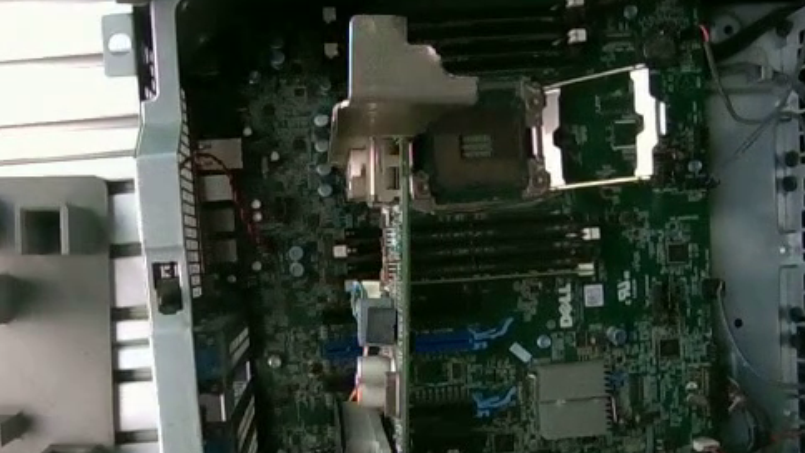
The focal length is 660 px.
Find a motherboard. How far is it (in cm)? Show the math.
Position in the image: (556, 305)
Endpoints: (235, 270), (710, 241)
Size in the image = √((710 - 235)² + (270 - 241)²) = 476 px
Real size ≈ 29.2 cm
Distance = focal length × real size / size in the image = 660 × 29.2 / 476 = 40.5 cm
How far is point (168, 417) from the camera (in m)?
0.249
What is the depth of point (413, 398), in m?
0.402
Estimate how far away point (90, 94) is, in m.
0.407
